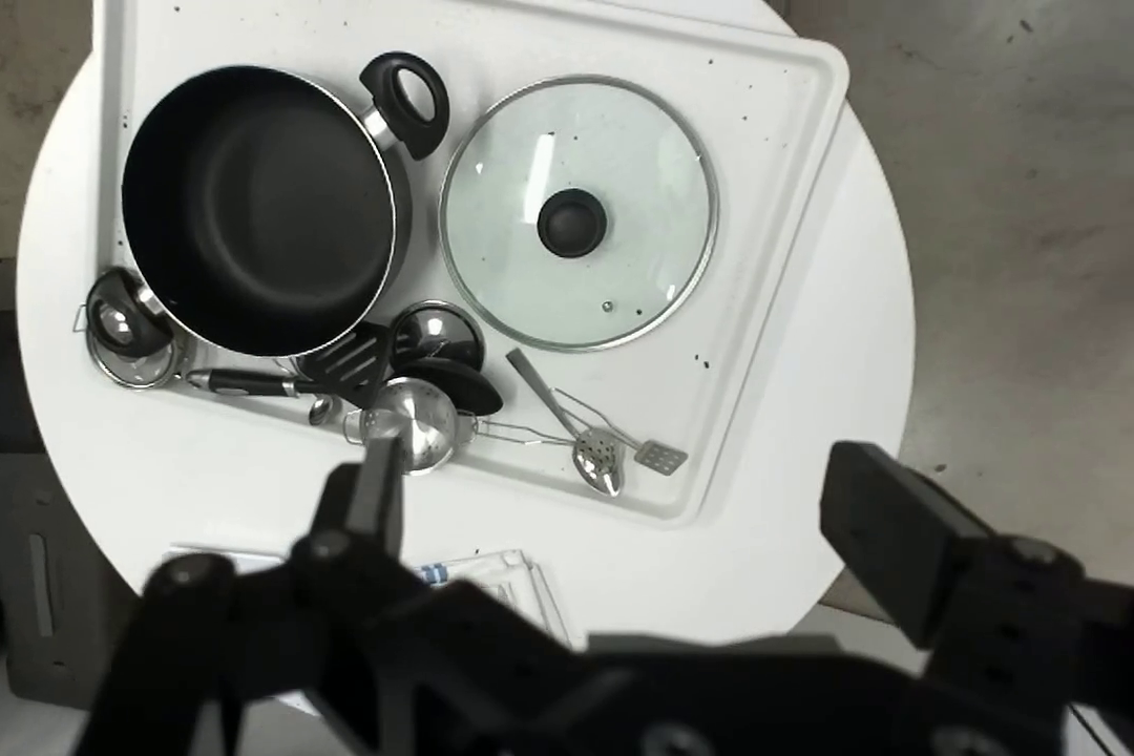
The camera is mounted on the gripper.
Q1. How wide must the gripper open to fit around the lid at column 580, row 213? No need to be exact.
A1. 25 cm.

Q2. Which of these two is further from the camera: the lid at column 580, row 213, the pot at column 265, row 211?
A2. The pot.

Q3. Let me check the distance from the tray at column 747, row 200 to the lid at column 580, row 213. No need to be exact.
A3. 15 cm.

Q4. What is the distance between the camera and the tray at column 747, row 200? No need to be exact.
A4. 67 cm.

